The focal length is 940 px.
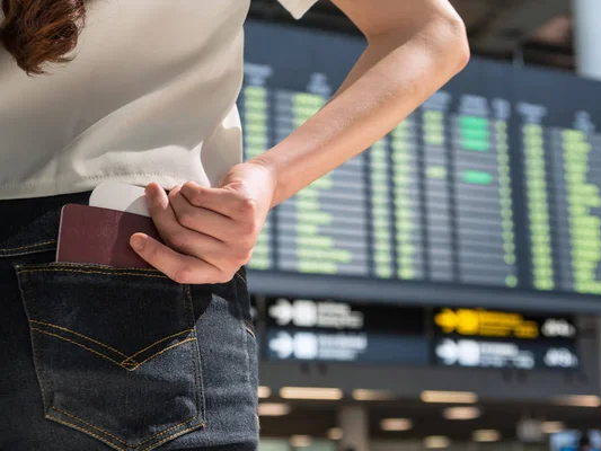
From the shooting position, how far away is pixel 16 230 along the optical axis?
0.59 metres

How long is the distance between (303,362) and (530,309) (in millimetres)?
1244

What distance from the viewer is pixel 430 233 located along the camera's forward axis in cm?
487

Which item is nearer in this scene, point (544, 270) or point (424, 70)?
point (424, 70)

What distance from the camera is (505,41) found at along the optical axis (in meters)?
6.92

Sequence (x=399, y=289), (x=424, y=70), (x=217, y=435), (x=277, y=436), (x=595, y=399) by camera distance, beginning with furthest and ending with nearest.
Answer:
(x=277, y=436), (x=595, y=399), (x=399, y=289), (x=424, y=70), (x=217, y=435)

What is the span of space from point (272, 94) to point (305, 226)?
2.20 feet

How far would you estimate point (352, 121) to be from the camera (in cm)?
69

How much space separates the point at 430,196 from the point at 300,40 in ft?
3.46

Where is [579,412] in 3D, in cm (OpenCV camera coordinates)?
(257, 172, 864)

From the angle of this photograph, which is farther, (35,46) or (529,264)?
(529,264)

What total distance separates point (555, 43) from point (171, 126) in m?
7.10

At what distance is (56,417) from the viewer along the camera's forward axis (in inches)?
22.0

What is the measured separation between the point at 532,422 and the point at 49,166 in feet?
31.2

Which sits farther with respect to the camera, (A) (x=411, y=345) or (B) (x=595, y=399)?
(B) (x=595, y=399)

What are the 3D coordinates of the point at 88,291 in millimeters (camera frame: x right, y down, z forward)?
(-129, 40, 572)

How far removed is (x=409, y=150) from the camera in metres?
4.91

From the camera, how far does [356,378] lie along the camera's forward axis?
6.16 metres

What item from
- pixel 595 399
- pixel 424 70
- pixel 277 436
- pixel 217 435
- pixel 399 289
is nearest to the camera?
pixel 217 435

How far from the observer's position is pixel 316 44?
4793 millimetres

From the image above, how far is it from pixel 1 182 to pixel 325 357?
14.8ft

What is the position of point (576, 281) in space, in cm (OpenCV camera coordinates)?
(149, 30, 505)

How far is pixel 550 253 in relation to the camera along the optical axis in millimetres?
5029
